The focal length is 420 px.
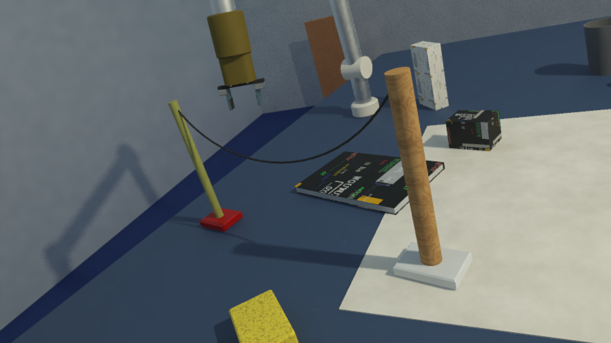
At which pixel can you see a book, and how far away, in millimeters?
[364,181], 772 millimeters

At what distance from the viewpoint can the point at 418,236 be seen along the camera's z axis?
1.670 ft

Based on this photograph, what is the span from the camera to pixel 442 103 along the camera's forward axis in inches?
40.82

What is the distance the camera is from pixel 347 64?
1102mm

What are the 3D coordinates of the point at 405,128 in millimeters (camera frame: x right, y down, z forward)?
(106, -45, 446)

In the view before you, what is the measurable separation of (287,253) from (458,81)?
0.811 metres

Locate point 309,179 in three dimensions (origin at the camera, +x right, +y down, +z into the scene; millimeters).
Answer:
(9, 16, 844)

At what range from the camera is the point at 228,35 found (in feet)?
2.517

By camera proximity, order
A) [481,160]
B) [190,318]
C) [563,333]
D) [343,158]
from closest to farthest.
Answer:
1. [563,333]
2. [190,318]
3. [481,160]
4. [343,158]

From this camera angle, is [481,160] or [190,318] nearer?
[190,318]

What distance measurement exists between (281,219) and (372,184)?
0.575 feet

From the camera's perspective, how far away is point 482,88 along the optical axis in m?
1.090

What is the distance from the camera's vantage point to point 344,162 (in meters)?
0.872

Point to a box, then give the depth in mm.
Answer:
(429, 75), 1007 mm

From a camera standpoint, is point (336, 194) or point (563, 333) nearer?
point (563, 333)

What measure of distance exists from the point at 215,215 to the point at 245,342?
14.41 inches

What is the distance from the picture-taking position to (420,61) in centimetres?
103.0

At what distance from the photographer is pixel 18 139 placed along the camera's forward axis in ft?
8.114

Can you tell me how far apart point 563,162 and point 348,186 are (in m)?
0.351
